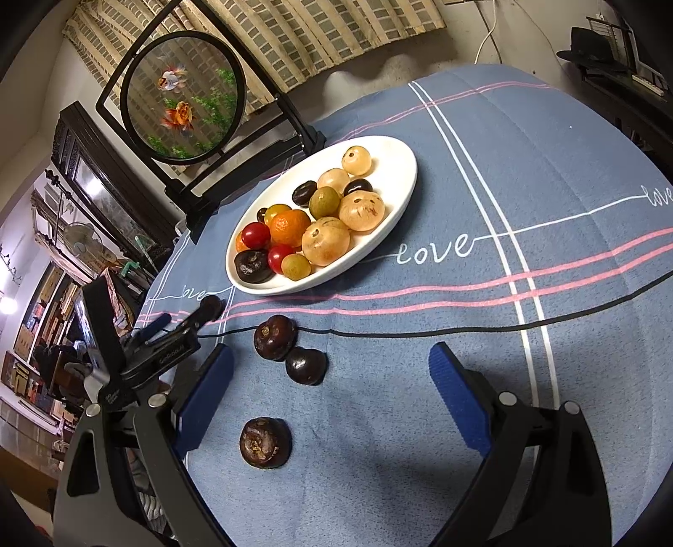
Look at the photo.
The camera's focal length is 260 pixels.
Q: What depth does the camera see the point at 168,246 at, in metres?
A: About 1.444 m from the camera.
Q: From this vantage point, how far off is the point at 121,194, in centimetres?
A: Around 111.6 cm.
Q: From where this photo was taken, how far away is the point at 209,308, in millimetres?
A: The depth is 252 mm.
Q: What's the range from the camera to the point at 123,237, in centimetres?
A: 143.4 cm or so.
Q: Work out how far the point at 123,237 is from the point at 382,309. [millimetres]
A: That's roughly 2041 mm.
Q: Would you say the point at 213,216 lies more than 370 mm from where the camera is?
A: yes
